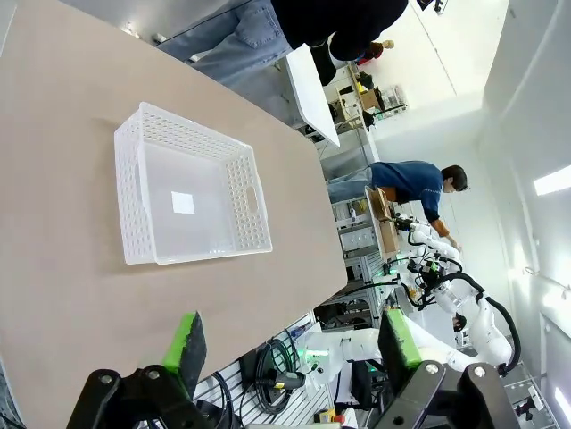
**Question:** So how much further back is the spot at pixel 466,226 than the spot at pixel 21,177, then, in mm?
**Answer:** 3985 mm

**Question:** In the actual world, the spot at pixel 21,177 is how far from the spot at pixel 238,270, in mm?
**Answer:** 421 mm

**Question:** Compare the depth of the spot at pixel 238,270 and the spot at pixel 510,156; which is closer to the camera?
**Answer:** The spot at pixel 238,270

**Question:** Find the real distance, not the image one, between the spot at pixel 508,278 and the spot at pixel 43,106. In mm, please.
**Answer:** 5214 mm

